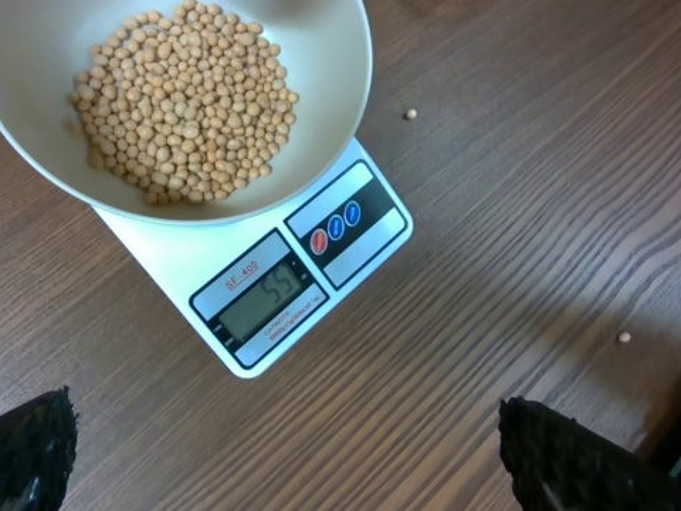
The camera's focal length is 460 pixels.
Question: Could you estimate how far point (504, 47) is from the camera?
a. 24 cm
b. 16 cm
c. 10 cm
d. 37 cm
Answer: d.

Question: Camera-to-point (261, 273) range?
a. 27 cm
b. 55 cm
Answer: a.

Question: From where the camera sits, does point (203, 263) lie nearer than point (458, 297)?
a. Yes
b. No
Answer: a.

